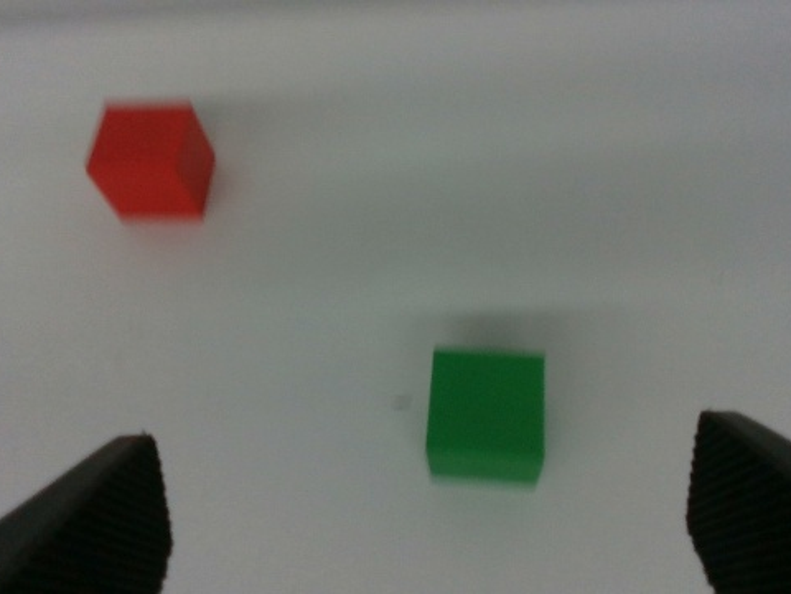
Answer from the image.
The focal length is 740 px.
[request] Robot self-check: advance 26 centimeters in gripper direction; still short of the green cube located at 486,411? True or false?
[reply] False.
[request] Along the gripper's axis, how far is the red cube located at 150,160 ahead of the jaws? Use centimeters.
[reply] About 28.9 centimeters along the axis.
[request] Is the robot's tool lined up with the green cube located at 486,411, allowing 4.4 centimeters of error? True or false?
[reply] False.
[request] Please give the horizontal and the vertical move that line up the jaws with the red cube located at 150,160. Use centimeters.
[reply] I'd say 13.7 centimeters to the left and 0.6 centimeters up.
